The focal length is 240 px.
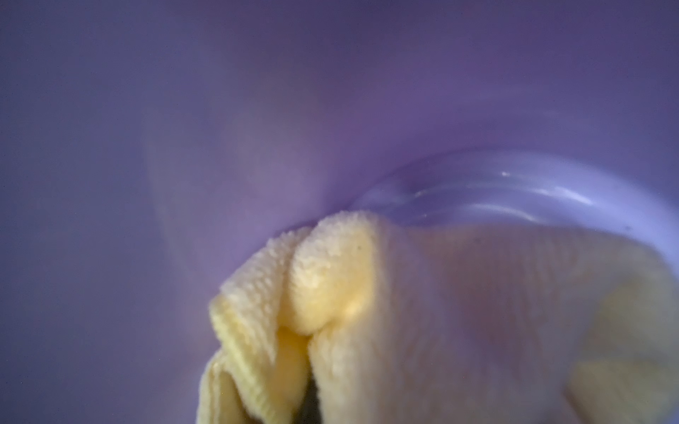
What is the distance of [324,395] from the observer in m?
0.065

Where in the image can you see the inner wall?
(257,147)

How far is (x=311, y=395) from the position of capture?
2.80 inches

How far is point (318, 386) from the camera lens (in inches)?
2.68

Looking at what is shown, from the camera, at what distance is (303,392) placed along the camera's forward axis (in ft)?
0.233

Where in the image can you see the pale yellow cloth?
(404, 312)
